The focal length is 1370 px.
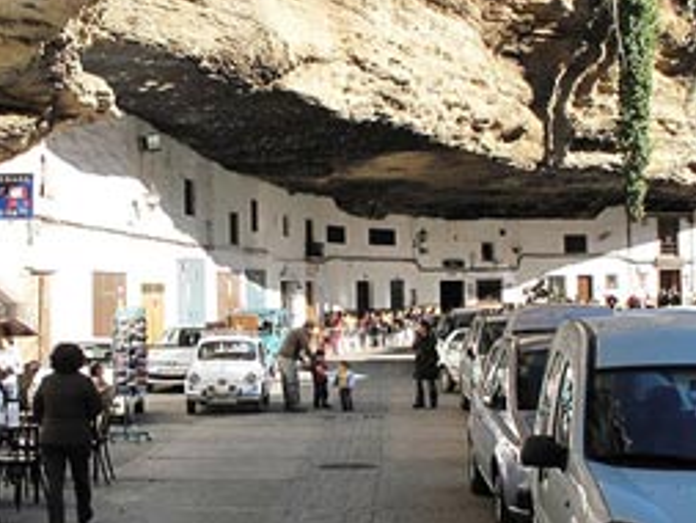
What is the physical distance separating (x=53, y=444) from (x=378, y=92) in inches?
826

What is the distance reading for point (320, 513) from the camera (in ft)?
42.5

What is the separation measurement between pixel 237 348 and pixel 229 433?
4.46 meters

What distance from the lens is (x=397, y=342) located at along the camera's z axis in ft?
172

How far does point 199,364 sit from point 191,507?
39.4ft

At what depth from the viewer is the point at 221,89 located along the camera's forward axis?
92.4 feet

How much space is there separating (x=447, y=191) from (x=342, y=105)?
706 inches

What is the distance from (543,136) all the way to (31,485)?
28.5 meters

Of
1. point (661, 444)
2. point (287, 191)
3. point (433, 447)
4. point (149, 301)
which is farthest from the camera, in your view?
point (287, 191)

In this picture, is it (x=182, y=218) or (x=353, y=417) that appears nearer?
(x=353, y=417)

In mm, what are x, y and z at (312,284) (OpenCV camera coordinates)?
(-1298, 839, 49889)

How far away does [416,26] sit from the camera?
33420mm

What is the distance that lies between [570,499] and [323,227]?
43.3 m

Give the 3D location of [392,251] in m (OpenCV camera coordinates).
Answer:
(1.75, -0.39, 54.71)

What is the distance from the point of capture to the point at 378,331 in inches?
1994

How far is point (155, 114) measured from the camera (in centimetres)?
3053

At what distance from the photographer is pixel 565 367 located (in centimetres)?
882

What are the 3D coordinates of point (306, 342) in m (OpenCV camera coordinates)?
(-0.80, 1.56, 26.62)

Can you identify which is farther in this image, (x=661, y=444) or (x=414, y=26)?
(x=414, y=26)

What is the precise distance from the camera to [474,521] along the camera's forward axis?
40.3 feet

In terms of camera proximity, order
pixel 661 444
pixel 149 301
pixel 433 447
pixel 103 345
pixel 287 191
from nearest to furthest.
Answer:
1. pixel 661 444
2. pixel 433 447
3. pixel 103 345
4. pixel 149 301
5. pixel 287 191

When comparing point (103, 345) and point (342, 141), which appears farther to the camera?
point (342, 141)

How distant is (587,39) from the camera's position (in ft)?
130
